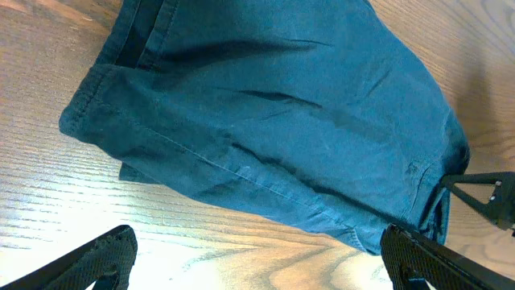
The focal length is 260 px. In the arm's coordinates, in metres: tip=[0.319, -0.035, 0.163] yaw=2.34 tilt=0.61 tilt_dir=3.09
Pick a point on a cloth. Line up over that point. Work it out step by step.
Cloth: at (261, 104)
Where the gripper would land: (180, 174)
Error right in the image ≈ 0.082 m
Error up in the image ≈ 0.066 m
Image right, in the arm's axes = (cos(yaw), sin(yaw)) = (cos(2.34), sin(2.34)) = (-0.696, 0.718)
Image up, in the arm's axes = (-sin(yaw), cos(yaw)) = (-0.718, -0.696)
Move = error right × image right + error up × image up = 0.082 × (-0.696, 0.718) + 0.066 × (-0.718, -0.696) = (-0.104, 0.013) m
Goal = tip + move = (0.319, -0.035) + (-0.104, 0.013) = (0.215, -0.022) m
Length of the move = √((-0.104)² + 0.013²) = 0.105 m
Lined up already (within 0.02 m)? 0.105 ≥ 0.02, so no
